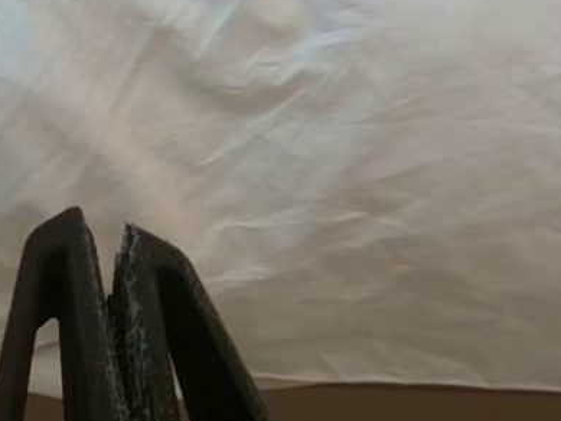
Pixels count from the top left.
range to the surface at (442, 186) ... 55 centimeters
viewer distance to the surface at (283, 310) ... 56 centimeters
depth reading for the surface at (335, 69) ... 53 centimeters
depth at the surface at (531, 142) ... 55 centimeters
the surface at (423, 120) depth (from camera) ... 54 centimeters
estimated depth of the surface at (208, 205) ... 53 centimeters
